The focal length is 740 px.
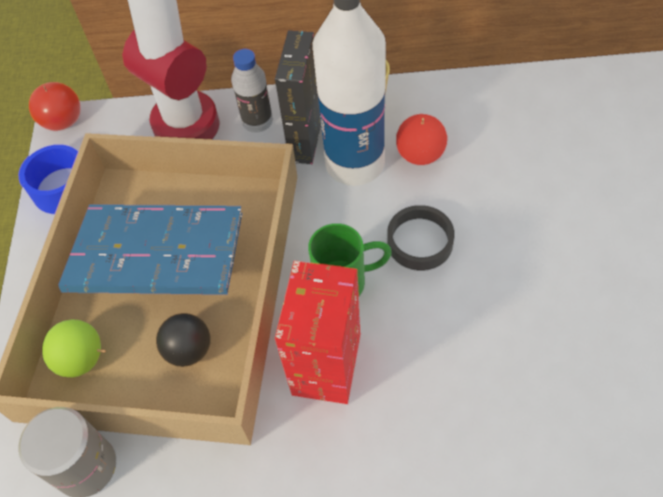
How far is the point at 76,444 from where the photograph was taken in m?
0.789

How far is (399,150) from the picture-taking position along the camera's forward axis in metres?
1.069

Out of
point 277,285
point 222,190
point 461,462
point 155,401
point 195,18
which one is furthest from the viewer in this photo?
point 195,18

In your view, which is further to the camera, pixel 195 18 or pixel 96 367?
pixel 195 18

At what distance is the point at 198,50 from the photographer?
101.4 cm

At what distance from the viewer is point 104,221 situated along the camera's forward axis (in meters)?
0.990

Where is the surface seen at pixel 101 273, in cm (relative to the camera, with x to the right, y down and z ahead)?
(-28.7, 3.1, 92.8)

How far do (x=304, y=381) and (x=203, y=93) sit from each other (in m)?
0.509

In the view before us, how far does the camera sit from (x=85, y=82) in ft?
8.226

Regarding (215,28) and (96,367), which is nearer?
(96,367)

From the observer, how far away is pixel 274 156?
1.046 m

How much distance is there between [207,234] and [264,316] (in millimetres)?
137

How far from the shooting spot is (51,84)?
44.44 inches

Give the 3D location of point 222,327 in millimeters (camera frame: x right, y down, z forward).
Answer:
(-141, 103, 969)

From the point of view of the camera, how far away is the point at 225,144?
1.037m

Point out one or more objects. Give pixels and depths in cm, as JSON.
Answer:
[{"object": "bottle", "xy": [351, 90], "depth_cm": 91.2}, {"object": "can", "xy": [67, 452], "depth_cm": 78.5}, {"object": "box", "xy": [299, 95], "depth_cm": 97.9}]

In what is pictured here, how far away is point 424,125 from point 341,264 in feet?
0.754

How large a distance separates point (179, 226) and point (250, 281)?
0.119 meters
